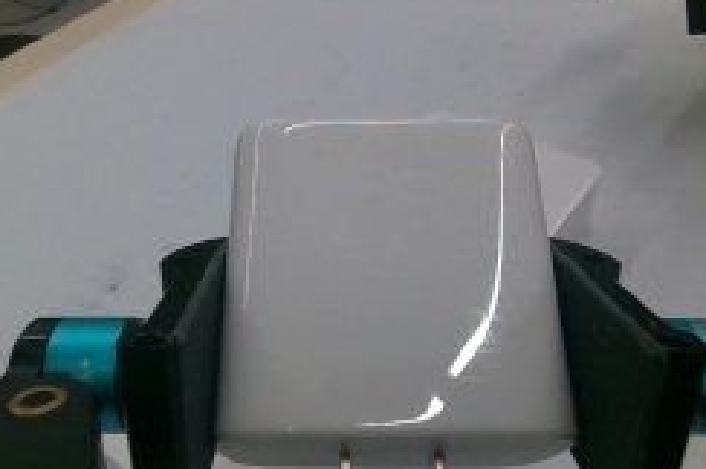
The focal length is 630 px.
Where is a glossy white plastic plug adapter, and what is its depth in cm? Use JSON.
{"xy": [392, 366], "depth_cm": 8.9}
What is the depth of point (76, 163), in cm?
35.9
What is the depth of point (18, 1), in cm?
233.2
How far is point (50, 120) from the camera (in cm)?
39.6
